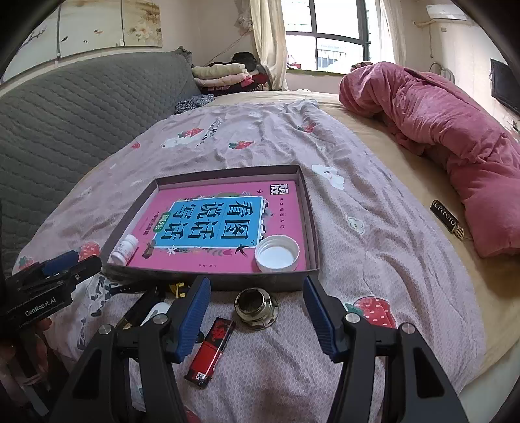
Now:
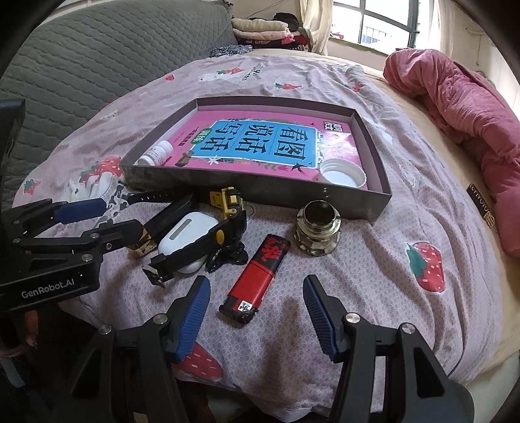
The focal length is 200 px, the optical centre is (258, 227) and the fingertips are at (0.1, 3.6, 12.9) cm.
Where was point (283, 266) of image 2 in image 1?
[230, 342]
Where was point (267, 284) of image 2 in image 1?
[216, 359]
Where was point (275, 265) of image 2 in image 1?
[221, 343]
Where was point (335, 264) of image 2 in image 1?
[272, 337]
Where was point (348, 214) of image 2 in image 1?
[288, 288]
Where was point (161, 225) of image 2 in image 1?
[135, 317]
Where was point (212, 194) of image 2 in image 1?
[172, 287]
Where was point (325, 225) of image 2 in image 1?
[255, 310]
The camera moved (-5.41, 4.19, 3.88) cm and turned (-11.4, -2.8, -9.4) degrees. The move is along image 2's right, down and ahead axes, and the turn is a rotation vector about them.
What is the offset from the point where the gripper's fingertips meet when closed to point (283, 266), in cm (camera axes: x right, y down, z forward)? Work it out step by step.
Same point in image 1: (230, 342)
Lens distortion: too large to triangulate
Depth ≈ 15.9 cm
Right of the camera = (x − centre x) × depth ÷ focal length = (283 − 258) × 15.9 ÷ 200 = 2.0 cm
Down from the camera = (y − centre y) × depth ÷ focal length = (266 − 227) × 15.9 ÷ 200 = 3.1 cm
Offset = (right, down, depth) − fingertips = (2.0, 3.1, 15.9) − (0.1, 3.6, 12.9) = (1.9, -0.5, 3.0) cm
Would closing now pinch that exact spot? no
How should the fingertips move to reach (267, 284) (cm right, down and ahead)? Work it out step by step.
Same point in image 1: (216, 359)
Lens distortion: too large to triangulate
Depth ≈ 13.8 cm
Right of the camera = (x − centre x) × depth ÷ focal length = (267 − 258) × 13.8 ÷ 200 = 0.6 cm
Down from the camera = (y − centre y) × depth ÷ focal length = (284 − 227) × 13.8 ÷ 200 = 3.9 cm
Offset = (right, down, depth) − fingertips = (0.6, 3.9, 13.8) − (0.1, 3.6, 12.9) = (0.5, 0.3, 0.9) cm
Would closing now pinch that exact spot? maybe
